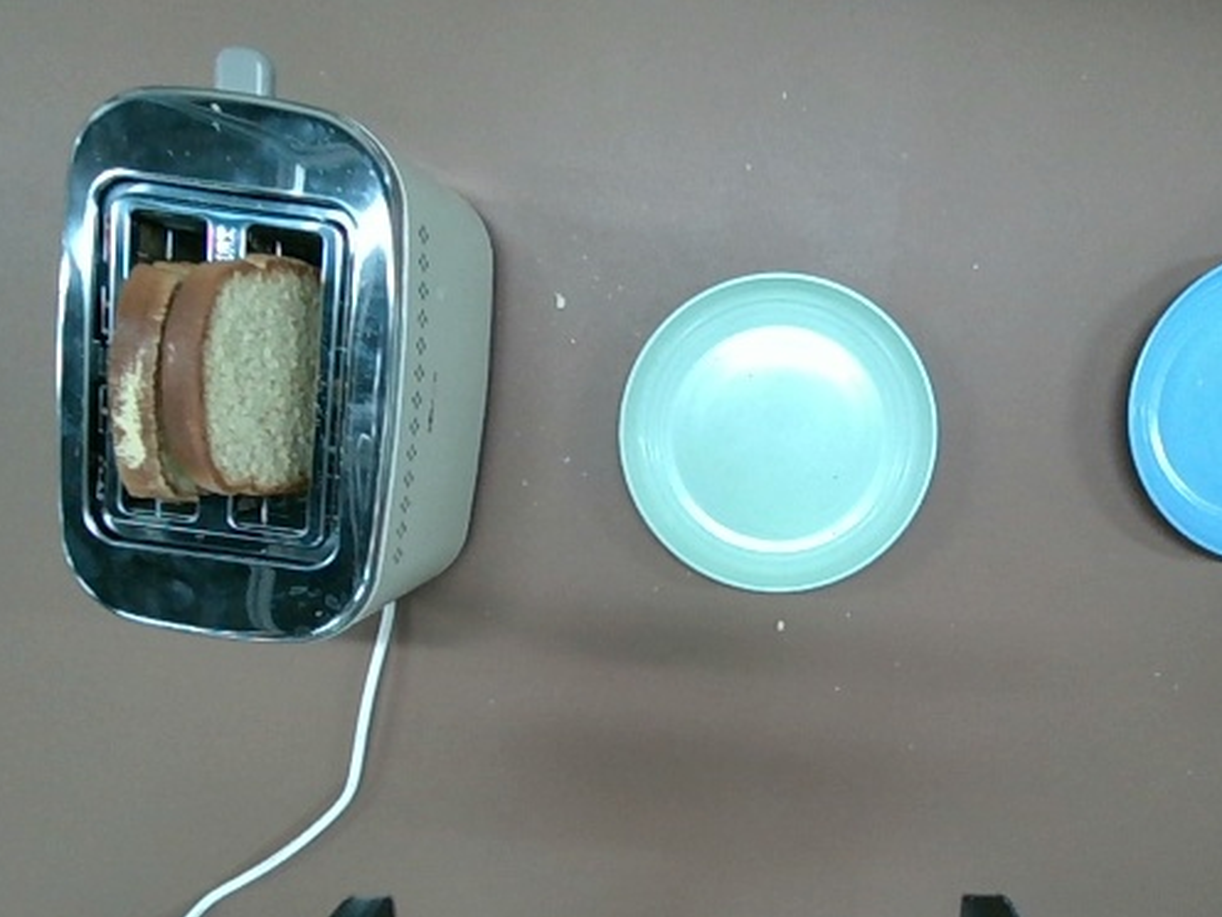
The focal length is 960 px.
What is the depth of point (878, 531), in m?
0.613
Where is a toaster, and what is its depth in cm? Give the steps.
Location: (222, 173)
Opposite edges: (258, 636), (285, 102)
Apparent span = √((285 - 258)² + (636 - 102)²) = 535 px
Physical span ≈ 24.5 cm
Distance = focal length × physical span / apparent span = 960 × 24.5 / 535 = 44.0 cm
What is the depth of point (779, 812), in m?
0.665
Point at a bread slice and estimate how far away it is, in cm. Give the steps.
Location: (237, 348)
Opposite edges: (240, 260), (240, 494)
Apparent span = 494 - 260 = 234 px
Physical span ≈ 10.1 cm
Distance = focal length × physical span / apparent span = 960 × 10.1 / 234 = 41.4 cm
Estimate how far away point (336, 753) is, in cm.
65.7
